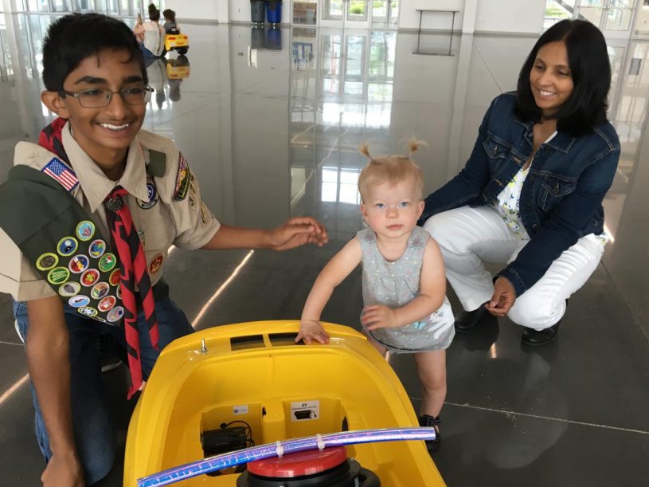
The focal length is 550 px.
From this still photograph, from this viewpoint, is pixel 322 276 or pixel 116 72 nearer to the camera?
pixel 116 72

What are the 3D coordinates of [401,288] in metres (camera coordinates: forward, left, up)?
(1.43, -0.20, -0.11)

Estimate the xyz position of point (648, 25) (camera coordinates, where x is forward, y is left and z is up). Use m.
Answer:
(16.10, -9.43, 6.32)

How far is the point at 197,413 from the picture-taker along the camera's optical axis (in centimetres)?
126

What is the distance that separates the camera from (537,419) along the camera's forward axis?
1677mm

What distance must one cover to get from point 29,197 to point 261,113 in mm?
4375

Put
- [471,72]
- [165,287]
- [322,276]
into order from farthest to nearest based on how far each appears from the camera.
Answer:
[471,72], [165,287], [322,276]

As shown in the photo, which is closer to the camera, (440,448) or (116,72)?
(116,72)

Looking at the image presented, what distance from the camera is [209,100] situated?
5889 millimetres

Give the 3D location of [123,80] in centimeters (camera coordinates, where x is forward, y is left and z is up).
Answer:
(119, 44, 35)

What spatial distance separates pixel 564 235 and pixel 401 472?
1.14 metres

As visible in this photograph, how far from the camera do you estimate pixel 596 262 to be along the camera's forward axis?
6.58ft

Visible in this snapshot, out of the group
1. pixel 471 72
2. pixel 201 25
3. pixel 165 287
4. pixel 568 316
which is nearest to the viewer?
pixel 165 287

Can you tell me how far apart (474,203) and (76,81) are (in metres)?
1.55

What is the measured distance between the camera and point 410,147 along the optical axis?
50.0 inches

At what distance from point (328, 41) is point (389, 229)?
12.5 metres

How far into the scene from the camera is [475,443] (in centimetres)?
157

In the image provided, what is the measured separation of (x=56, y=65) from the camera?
1.16m

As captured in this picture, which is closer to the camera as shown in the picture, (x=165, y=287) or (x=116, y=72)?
(x=116, y=72)

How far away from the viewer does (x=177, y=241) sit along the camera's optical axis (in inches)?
65.4

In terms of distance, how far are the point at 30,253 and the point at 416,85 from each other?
259 inches

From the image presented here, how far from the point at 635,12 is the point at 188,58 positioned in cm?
1325

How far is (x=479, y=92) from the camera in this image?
6.84m
